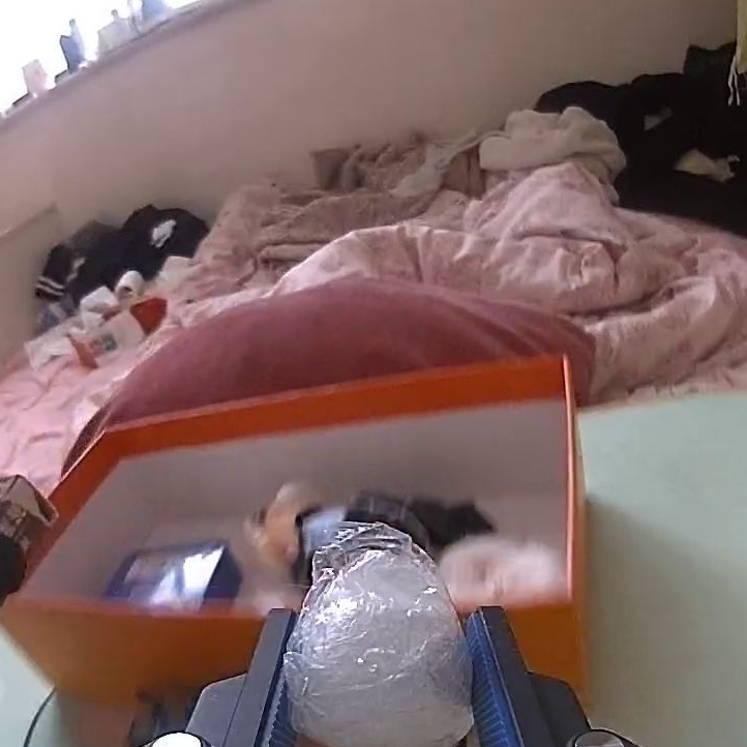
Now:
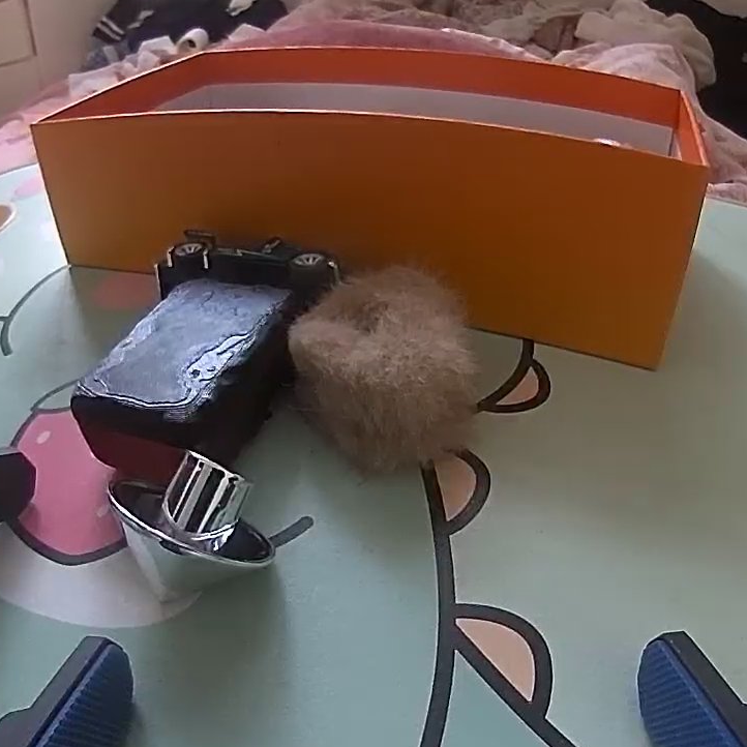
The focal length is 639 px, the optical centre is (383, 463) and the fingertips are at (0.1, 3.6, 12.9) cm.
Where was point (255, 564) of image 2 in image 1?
out of view
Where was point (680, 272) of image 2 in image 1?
[579, 639]
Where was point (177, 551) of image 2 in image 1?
out of view
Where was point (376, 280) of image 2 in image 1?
out of view
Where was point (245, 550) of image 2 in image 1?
out of view
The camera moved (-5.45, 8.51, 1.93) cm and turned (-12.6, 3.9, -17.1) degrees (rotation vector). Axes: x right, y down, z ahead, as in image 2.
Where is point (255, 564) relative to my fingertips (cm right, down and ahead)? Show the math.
In image 1: out of view, so can't triangulate
Depth: about 12.7 cm
Right of the camera = (x - centre x) * depth / focal length = (255 - 383) * 12.7 / 639 = -2.5 cm
Down from the camera = (y - centre y) * depth / focal length = (564 - 463) * 12.7 / 639 = 2.0 cm
From the fingertips = (right, down, depth) - fingertips = (-2.5, 2.0, 12.7) - (0.1, 3.6, 12.9) = (-2.6, -1.6, -0.2) cm
Between the fingers? maybe
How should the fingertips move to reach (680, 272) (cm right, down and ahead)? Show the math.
In image 1: (579, 639)
Lens distortion: too large to triangulate
Depth: about 15.8 cm
Right of the camera: about 8.2 cm
Down from the camera: about -5.3 cm
From the fingertips = (right, down, depth) - fingertips = (8.2, -5.3, 15.8) - (0.1, 3.6, 12.9) = (8.1, -8.9, 2.9) cm
Between the fingers? no
